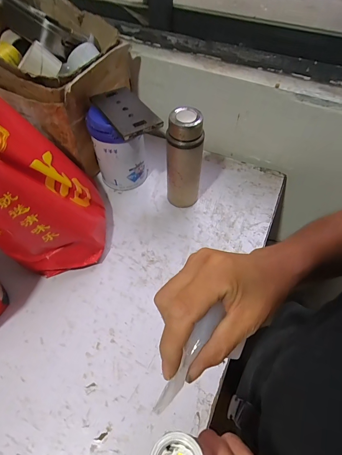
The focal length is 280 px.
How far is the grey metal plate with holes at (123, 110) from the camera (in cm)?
61.3
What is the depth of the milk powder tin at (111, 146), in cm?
69.6
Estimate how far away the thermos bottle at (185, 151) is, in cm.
63.9
